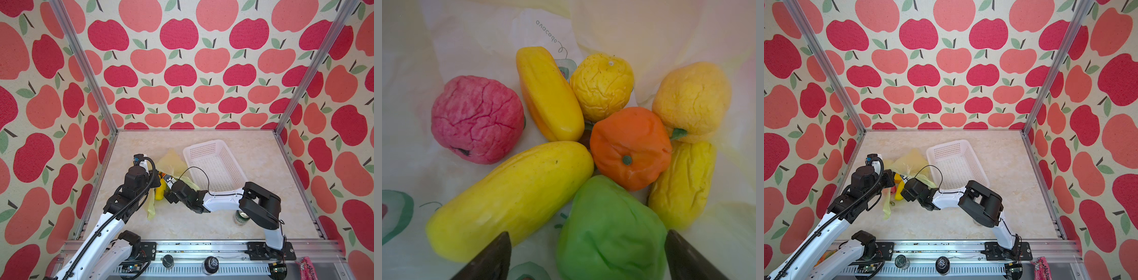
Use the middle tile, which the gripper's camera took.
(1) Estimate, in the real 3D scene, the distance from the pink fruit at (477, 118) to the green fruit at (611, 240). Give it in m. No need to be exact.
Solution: 0.12 m
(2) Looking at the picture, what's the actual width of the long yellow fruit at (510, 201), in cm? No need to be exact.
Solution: 5 cm wide.
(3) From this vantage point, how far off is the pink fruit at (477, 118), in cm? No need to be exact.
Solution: I'd estimate 13 cm.
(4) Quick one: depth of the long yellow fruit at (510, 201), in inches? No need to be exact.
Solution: The depth is 4 in.
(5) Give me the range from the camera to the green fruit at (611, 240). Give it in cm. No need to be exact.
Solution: About 10 cm from the camera.
